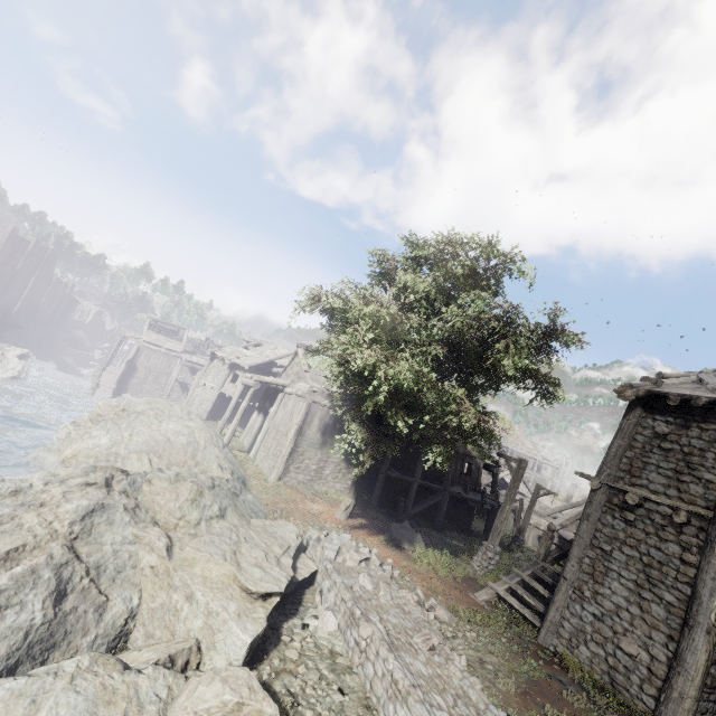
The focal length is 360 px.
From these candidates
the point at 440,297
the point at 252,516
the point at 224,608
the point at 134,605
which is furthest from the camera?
the point at 440,297

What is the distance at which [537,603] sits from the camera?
11195 mm

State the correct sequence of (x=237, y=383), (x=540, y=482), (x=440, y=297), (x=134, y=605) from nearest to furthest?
(x=134, y=605) < (x=440, y=297) < (x=237, y=383) < (x=540, y=482)

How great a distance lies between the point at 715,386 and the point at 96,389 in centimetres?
4658

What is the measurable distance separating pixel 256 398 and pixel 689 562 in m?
30.8

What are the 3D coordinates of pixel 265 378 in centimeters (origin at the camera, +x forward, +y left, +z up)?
(2425, 625, -140)

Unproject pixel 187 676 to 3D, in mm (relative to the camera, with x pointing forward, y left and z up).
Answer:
(5613, 2675, -4991)

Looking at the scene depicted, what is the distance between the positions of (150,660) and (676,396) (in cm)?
1308

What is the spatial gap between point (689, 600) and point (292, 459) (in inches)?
647

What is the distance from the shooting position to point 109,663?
16.9 ft

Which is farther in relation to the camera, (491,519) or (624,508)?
(491,519)

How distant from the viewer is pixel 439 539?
18.8 metres

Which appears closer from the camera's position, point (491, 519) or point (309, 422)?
point (309, 422)

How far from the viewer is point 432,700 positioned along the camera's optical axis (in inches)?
238

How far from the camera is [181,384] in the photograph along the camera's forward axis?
4581 cm

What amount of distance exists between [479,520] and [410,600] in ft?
88.4

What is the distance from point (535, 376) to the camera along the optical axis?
50.4 ft

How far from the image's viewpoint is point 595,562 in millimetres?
9680

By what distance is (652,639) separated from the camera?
26.7ft

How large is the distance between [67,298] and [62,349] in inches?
613

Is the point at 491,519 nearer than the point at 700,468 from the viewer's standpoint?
No

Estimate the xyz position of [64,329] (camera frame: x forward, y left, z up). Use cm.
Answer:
(7331, 6014, 584)

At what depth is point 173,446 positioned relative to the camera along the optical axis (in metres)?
15.5
